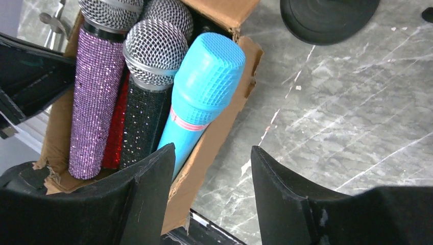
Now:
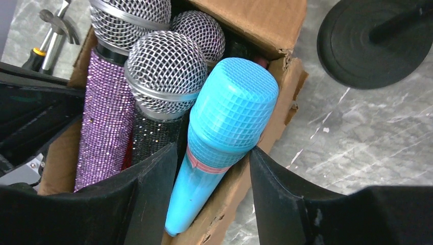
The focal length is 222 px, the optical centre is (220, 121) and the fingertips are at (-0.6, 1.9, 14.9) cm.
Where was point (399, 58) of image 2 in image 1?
[352, 9]
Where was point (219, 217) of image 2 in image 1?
[190, 163]
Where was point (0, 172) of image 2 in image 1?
[16, 120]
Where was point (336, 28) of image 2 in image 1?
out of view
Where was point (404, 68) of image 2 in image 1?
[358, 18]
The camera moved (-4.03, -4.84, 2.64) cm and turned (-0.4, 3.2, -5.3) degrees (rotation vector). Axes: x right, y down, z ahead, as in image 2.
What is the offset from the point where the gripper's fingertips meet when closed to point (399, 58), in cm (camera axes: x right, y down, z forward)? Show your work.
Same point in image 1: (352, 9)
Lens distortion: small
Corrected for the turn = (352, 9) rotated by (0.4, -3.2, 5.3) degrees = (346, 22)
Disparity in x = 346 − 399 = -53 px
Pixels from centre = 346 − 220 = 126 px
Depth = (focal length × move right − pixels from centre × move ahead) ÷ disparity = (222 × (-4.03) − 126 × 2.64) ÷ (-53) = (-894.66 − 332.64) ÷ (-53) = -1227.3 ÷ (-53) = 23.2 cm
Right of the camera ≈ 19.0 cm
Down from the camera ≈ -6.6 cm
Offset = (right, down, depth) − fingertips = (19.0, -6.6, 23.2) − (-0.6, 1.9, 14.9) = (19.6, -8.5, 8.3) cm
Between the fingers? no
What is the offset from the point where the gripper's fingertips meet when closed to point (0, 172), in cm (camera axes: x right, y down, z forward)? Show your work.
Same point in image 1: (16, 120)
Lens distortion: small
Corrected for the turn = (16, 120) rotated by (0.4, -3.2, 5.3) degrees = (-7, 98)
Disparity in y = 98 − 172 = -74 px
Pixels from centre = 98 − 121 = -23 px
Depth = (focal length × move down − pixels from centre × move ahead) ÷ disparity = (222 × (-4.84) − (-23) × 2.64) ÷ (-74) = (-1074.48 − (-60.72)) ÷ (-74) = -1013.76 ÷ (-74) = 13.7 cm
Right of the camera = (x − centre x) × depth ÷ focal length = (0 − 220) × 13.7 ÷ 222 = -13.6 cm
Down from the camera = (y − centre y) × depth ÷ focal length = (172 − 121) × 13.7 ÷ 222 = 3.1 cm
Offset = (right, down, depth) − fingertips = (-13.6, 3.1, 13.7) − (-0.6, 1.9, 14.9) = (-13.0, 1.2, -1.2) cm
Between the fingers? no
